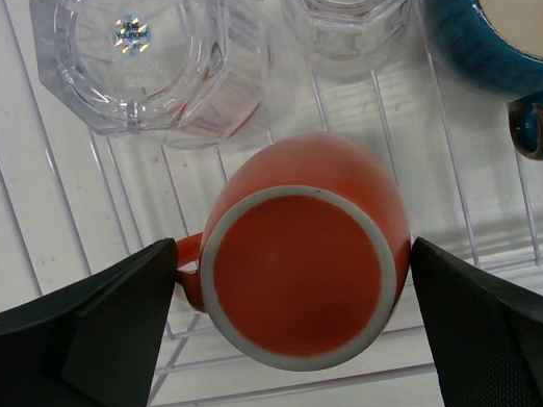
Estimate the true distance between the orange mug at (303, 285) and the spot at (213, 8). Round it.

9 cm.

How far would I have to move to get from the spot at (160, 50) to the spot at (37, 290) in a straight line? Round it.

23 cm.

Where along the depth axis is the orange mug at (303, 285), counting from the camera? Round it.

12 cm.

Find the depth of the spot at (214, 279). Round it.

12 cm.

